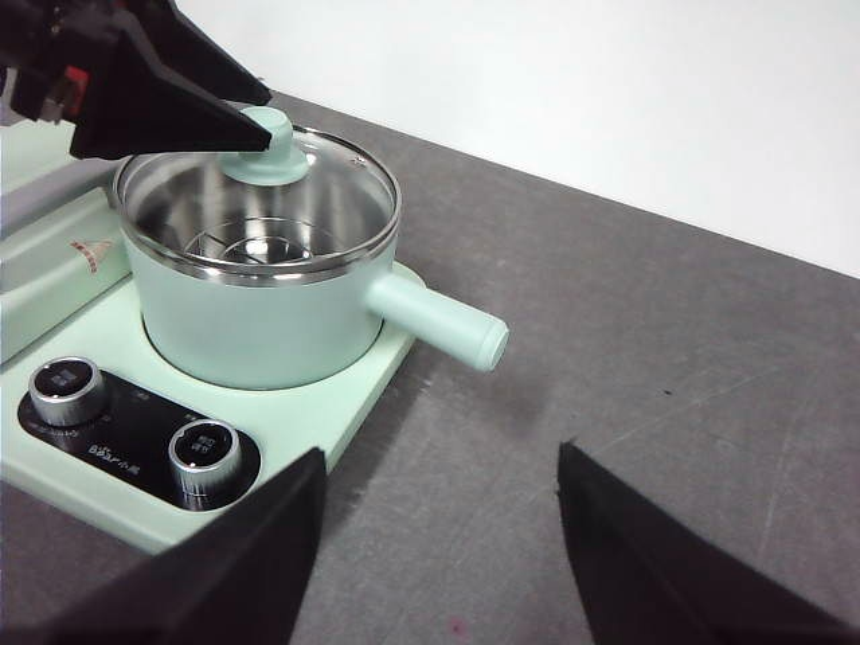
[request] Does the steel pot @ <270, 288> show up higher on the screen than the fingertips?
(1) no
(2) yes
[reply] 2
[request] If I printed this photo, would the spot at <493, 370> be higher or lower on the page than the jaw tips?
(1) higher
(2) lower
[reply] 1
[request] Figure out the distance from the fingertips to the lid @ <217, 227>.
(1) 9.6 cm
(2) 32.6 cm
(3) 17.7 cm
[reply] 2
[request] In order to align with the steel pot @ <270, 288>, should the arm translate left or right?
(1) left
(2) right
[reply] 1
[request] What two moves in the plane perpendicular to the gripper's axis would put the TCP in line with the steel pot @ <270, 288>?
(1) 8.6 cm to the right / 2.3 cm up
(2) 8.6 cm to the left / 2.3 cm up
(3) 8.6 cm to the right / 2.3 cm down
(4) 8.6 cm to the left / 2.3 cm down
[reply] 4
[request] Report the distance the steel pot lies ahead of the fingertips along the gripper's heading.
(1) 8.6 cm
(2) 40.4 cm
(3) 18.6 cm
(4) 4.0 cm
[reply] 3
